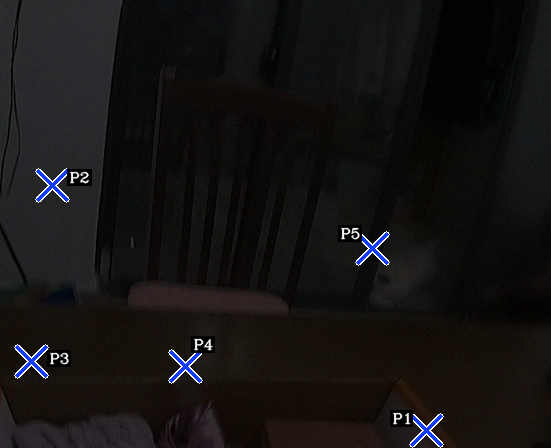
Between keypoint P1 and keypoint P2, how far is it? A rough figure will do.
Somewhere around 1664mm.
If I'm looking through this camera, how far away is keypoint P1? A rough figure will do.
Around 394mm.
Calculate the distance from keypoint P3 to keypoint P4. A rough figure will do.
Straight line: 152mm.
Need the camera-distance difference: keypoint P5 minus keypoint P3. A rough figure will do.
Estimated 1900mm.
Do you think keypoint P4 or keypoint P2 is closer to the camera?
Keypoint P4.
